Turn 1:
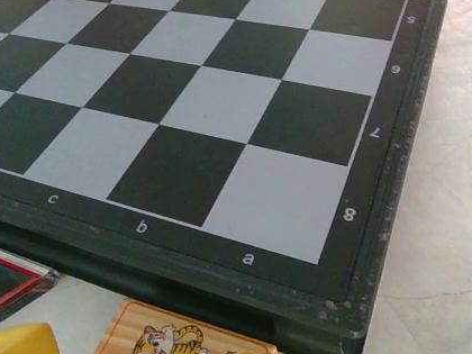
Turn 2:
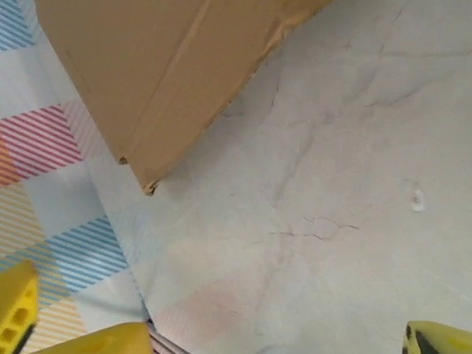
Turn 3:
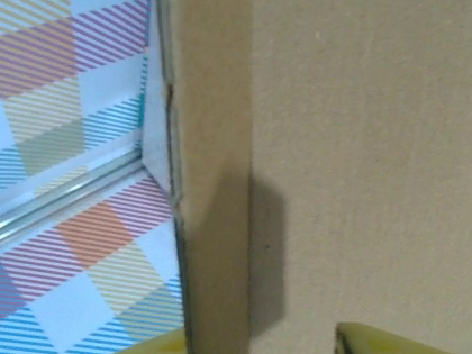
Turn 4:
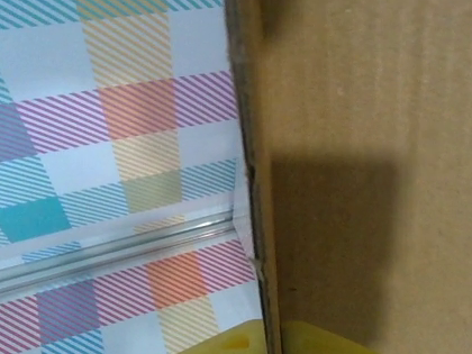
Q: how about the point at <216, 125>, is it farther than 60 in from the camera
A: No
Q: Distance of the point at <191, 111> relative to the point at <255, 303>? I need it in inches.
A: 13.7 in
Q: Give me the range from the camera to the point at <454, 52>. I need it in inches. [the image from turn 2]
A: 4.8 in
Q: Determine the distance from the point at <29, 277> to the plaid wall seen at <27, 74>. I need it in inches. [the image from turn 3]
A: 12.9 in
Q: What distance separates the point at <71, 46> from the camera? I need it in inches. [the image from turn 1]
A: 9.1 in
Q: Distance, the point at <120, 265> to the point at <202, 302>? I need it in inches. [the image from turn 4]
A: 6.1 in
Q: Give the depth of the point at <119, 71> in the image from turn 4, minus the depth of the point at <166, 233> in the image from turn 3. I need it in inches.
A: -9.6 in
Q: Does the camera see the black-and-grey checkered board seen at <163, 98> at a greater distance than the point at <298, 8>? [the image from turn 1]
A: No
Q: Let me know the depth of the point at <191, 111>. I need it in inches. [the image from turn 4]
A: 23.0 in
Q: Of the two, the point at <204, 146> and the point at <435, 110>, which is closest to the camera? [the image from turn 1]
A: The point at <204, 146>
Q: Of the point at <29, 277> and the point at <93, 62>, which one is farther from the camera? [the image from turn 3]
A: The point at <29, 277>
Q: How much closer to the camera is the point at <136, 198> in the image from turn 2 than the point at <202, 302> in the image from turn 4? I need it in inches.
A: 10.9 in
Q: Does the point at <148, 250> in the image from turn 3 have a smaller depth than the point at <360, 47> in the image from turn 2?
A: No
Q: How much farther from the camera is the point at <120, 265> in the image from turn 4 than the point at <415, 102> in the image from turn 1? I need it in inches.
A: 23.5 in
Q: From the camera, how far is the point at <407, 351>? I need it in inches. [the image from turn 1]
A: 6.0 in
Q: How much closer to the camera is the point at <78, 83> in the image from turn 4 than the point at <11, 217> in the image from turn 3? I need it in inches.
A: 7.0 in
